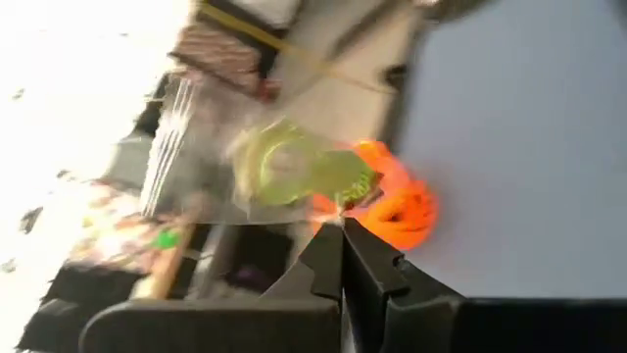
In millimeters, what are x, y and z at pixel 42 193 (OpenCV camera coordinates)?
(-2644, 137, 3037)

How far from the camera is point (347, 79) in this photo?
3.042 metres

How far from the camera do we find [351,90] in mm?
2839

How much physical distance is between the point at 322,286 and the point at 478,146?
0.431 metres

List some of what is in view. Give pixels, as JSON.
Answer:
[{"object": "green-wrapped candy", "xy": [293, 176]}]

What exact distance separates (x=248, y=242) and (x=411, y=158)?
6.869 ft

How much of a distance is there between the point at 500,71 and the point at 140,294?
292.7 centimetres

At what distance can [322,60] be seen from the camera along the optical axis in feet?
12.545

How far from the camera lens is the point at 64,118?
3086mm

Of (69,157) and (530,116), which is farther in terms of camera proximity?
(69,157)

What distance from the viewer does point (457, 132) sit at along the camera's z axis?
469mm

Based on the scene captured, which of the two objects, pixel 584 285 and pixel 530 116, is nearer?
pixel 584 285

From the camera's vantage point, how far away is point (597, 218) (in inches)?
11.12

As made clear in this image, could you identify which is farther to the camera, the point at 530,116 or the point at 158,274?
the point at 158,274

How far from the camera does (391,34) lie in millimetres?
2618

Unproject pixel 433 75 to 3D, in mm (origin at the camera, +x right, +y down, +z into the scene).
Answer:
(212, -186, 569)

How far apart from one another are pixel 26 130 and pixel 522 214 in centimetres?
400.4

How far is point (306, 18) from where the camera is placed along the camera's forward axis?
5.243 meters
